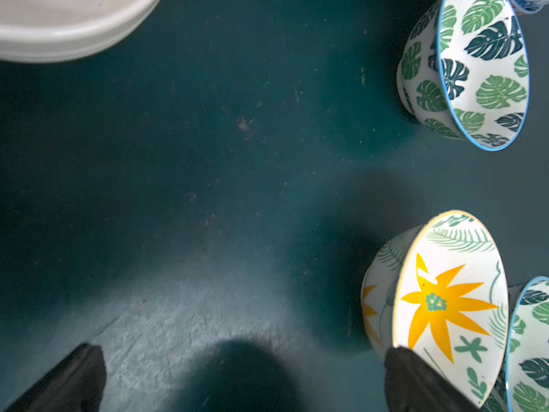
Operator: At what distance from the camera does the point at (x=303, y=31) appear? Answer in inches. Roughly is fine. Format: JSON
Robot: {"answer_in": 8}
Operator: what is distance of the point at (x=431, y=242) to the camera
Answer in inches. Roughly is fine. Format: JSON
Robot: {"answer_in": 9}
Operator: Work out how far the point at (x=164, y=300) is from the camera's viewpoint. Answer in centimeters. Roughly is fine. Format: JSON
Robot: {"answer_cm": 16}
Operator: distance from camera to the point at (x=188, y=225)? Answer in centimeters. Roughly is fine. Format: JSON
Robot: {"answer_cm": 17}
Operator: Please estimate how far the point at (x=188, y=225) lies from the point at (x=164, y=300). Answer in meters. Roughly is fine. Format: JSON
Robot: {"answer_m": 0.04}
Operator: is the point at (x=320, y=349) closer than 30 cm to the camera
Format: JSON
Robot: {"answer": true}
